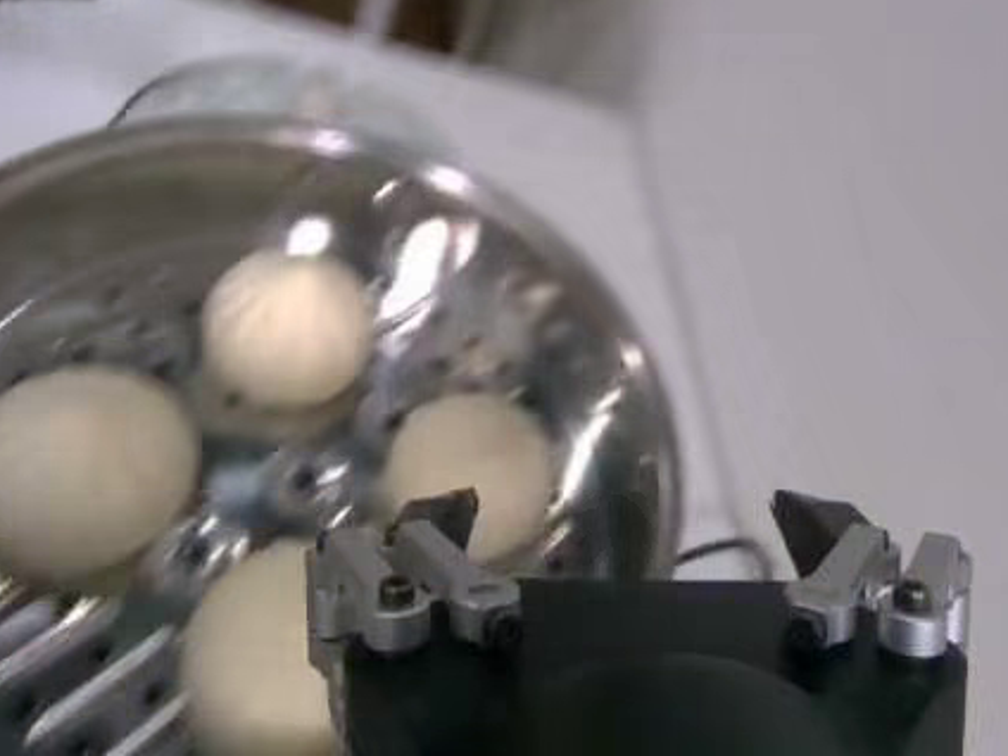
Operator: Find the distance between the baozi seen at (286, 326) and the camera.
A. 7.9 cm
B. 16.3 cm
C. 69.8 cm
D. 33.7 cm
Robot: D
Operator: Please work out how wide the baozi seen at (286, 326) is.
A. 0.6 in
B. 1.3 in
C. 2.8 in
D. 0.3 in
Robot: C
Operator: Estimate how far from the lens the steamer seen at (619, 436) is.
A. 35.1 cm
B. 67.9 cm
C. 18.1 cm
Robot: A
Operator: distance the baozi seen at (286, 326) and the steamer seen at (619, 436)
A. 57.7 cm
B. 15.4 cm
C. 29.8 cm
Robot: B
